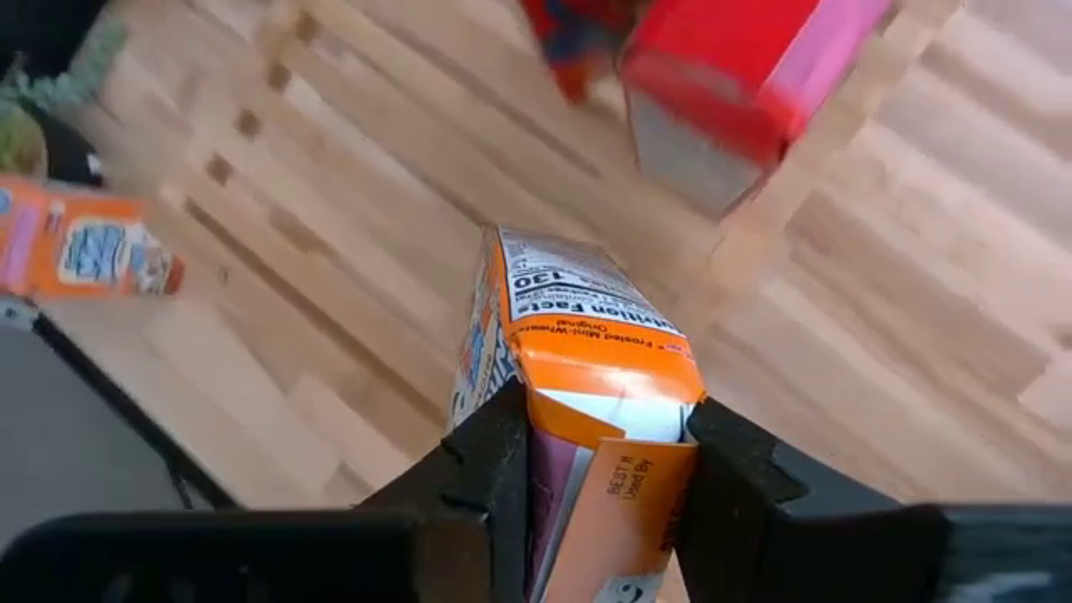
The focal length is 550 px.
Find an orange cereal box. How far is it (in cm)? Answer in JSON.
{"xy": [79, 250], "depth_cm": 37.9}
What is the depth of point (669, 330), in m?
0.101
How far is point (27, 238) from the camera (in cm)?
35.1
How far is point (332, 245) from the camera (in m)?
0.258
